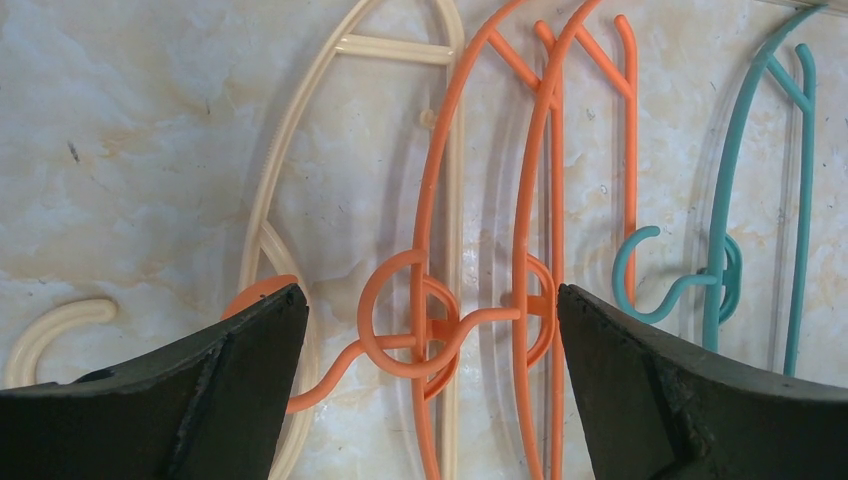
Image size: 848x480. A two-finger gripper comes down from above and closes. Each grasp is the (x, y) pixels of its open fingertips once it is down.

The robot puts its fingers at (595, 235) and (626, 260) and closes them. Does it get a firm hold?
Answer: Yes

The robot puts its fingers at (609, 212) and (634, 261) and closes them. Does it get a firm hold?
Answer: Yes

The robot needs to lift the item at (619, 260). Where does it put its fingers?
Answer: [[601, 230], [633, 257]]

